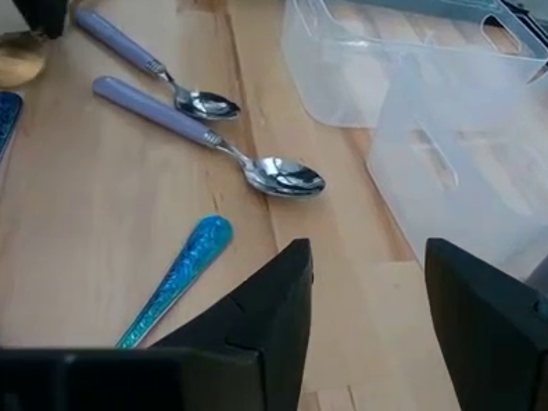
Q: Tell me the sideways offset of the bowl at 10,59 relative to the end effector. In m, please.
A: 0.207 m left
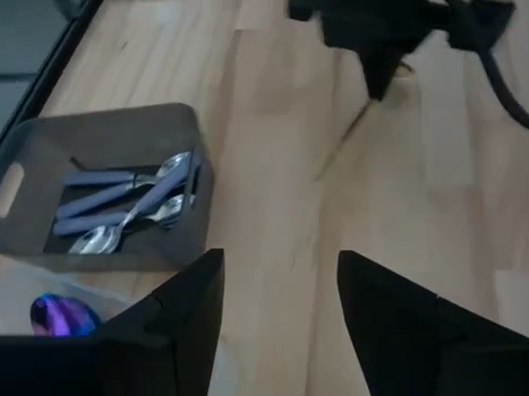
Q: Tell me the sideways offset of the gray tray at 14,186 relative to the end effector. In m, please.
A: 0.258 m left
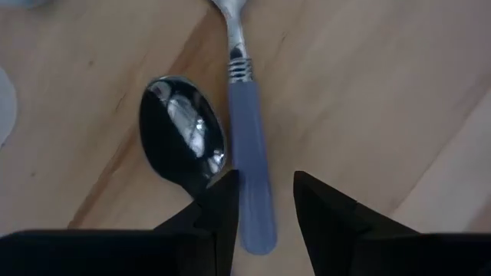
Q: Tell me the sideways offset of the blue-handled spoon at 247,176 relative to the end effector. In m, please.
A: 0.010 m left
